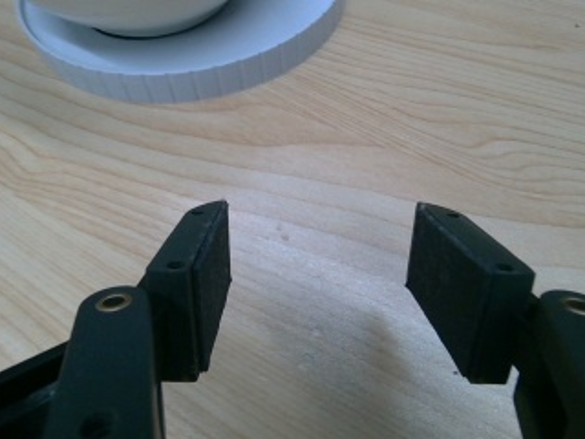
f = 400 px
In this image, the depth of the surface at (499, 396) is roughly 0.112 metres.
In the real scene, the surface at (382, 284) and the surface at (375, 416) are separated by 0.039 metres, point to point.
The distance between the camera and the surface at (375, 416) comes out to 0.110 metres.
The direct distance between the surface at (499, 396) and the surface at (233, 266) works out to 0.089 metres.
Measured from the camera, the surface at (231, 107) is 0.173 metres away.
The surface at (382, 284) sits 0.130 metres from the camera.
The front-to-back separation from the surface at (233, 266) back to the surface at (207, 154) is 0.025 metres.
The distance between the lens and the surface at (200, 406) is 0.112 metres.
